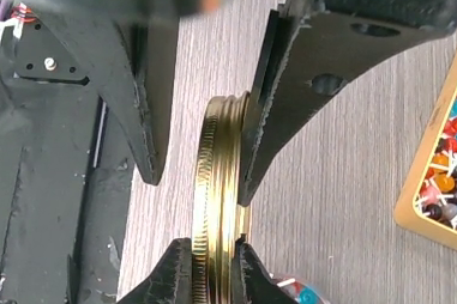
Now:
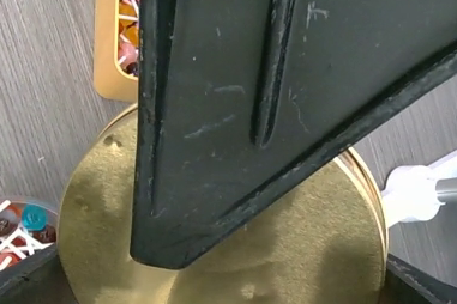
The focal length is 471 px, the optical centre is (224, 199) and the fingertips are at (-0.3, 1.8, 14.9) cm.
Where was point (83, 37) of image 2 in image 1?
[398, 174]
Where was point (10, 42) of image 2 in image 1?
[340, 166]
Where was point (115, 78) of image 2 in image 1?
[411, 213]
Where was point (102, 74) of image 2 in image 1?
[402, 206]
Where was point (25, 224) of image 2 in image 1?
[300, 301]
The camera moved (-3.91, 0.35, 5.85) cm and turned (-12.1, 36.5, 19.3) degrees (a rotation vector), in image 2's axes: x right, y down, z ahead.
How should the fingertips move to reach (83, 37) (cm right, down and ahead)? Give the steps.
In image 1: (398, 174)
Lens distortion: small, but the point shifts too little to triangulate reliably
Depth by eye: about 33.1 cm
Right of the camera = (x - centre x) * depth / focal length = (83 - 224) * 33.1 / 471 = -9.9 cm
Down from the camera = (y - centre y) * depth / focal length = (37 - 199) * 33.1 / 471 = -11.4 cm
Offset = (right, down, depth) - fingertips = (-9.9, -11.4, 33.1) - (-0.3, 1.8, 14.9) = (-9.6, -13.2, 18.2) cm
Between the fingers? no
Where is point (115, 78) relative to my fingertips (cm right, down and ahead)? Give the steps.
In image 1: (411, 213)
Lens distortion: small
Corrected for the turn = (411, 213) rotated by (12.1, -36.5, -19.3) degrees = (81, 102)
Parallax in x = 81 - 115 = -34 px
Pixels from centre = 81 - 224 = -143 px
Depth = (focal length * move right - pixels from centre * move ahead) / parallax = (471 * (-3.91) - (-143) * 5.85) / (-34) = (-1841.61 - (-836.55)) / (-34) = -1005.06 / (-34) = 29.6 cm
Right of the camera = (x - centre x) * depth / focal length = (115 - 224) * 29.6 / 471 = -6.9 cm
Down from the camera = (y - centre y) * depth / focal length = (78 - 199) * 29.6 / 471 = -7.6 cm
Offset = (right, down, depth) - fingertips = (-6.9, -7.6, 29.6) - (-0.3, 1.8, 14.9) = (-6.6, -9.4, 14.7) cm
Between the fingers? no
